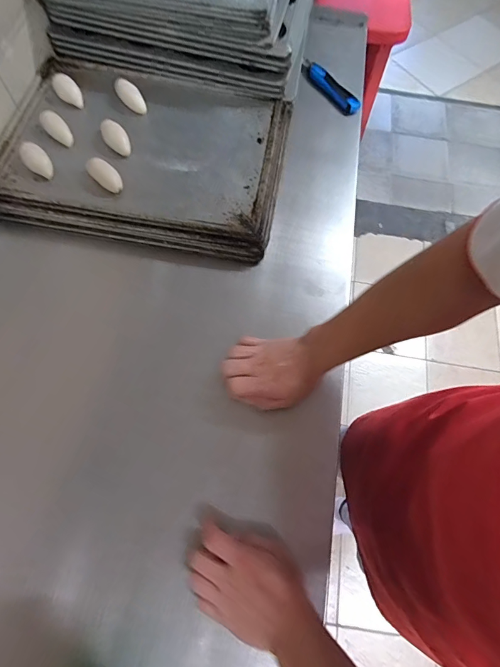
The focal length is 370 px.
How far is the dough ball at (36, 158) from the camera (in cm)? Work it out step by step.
Edges: (20, 144), (53, 176)
Physical size parallel to the image plane: about 7.4 cm
Size in the image = sqrt((53 - 20)^2 + (176 - 144)^2) = 46 px
Depth = focal length * physical size / size in the image = 370 * 7.4 / 46 = 59.5 cm
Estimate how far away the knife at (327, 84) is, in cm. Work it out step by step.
Edges: (303, 63), (357, 112)
Physical size parallel to the image plane: about 15.0 cm
Size in the image = sqrt((357 - 303)^2 + (112 - 63)^2) = 73 px
Depth = focal length * physical size / size in the image = 370 * 15.0 / 73 = 76.0 cm
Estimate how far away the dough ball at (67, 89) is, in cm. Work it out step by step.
Edges: (52, 75), (83, 106)
Physical size parallel to the image plane: about 7.9 cm
Size in the image = sqrt((83 - 52)^2 + (106 - 75)^2) = 44 px
Depth = focal length * physical size / size in the image = 370 * 7.9 / 44 = 66.4 cm
